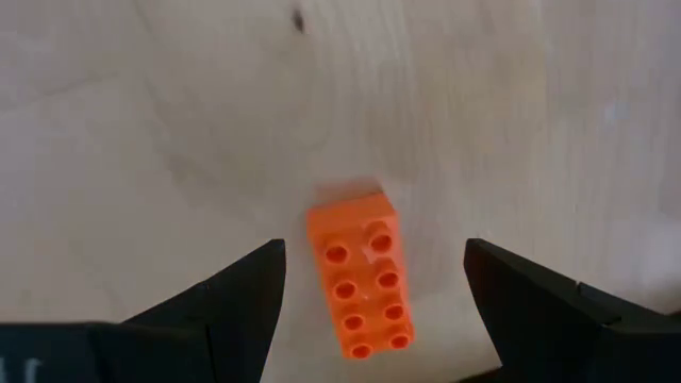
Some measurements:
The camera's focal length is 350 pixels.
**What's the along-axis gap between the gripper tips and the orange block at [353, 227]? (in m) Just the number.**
0.011

